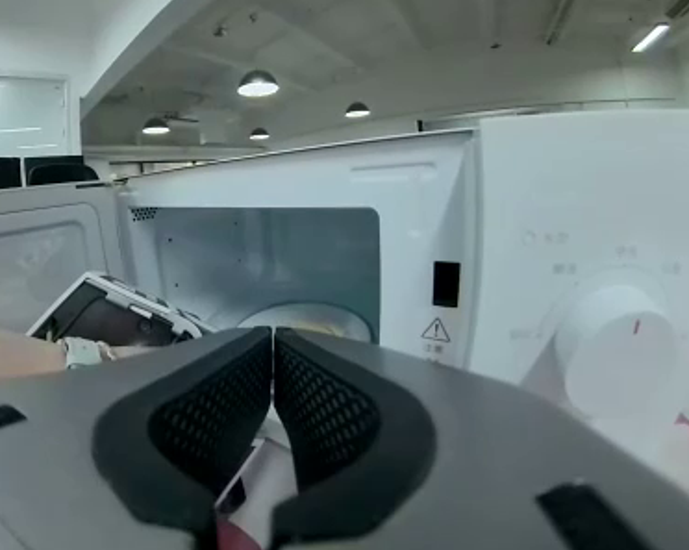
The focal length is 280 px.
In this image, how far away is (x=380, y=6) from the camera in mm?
2863

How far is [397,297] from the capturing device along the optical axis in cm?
15.5

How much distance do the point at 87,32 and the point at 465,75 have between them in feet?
20.827

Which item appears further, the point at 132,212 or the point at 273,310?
the point at 273,310

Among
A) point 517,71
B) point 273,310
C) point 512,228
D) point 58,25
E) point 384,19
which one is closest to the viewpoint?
point 512,228

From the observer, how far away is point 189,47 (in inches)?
111.84

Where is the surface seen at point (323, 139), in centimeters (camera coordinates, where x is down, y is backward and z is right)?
(-334.6, -644.6, -43.9)

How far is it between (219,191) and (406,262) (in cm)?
13.5

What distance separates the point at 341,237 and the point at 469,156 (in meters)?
0.335

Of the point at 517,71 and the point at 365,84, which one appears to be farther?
the point at 365,84

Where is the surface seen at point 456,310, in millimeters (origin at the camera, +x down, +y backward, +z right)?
(18, -142, 55)

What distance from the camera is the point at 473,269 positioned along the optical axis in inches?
4.78

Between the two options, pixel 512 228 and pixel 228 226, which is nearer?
pixel 512 228

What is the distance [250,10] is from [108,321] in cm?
407.5

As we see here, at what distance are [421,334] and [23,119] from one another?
367.8 cm

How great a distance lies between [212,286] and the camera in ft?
1.327

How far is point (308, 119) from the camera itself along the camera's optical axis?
6111 millimetres

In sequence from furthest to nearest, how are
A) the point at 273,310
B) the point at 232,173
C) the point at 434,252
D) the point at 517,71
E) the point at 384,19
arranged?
the point at 517,71
the point at 384,19
the point at 273,310
the point at 232,173
the point at 434,252

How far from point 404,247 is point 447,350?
5.9cm

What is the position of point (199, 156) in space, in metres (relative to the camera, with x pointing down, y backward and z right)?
(-2.848, -5.842, -3.571)

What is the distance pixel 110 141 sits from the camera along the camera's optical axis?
12.704 feet

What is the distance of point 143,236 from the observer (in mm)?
270

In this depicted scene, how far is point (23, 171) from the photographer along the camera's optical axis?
2.549ft
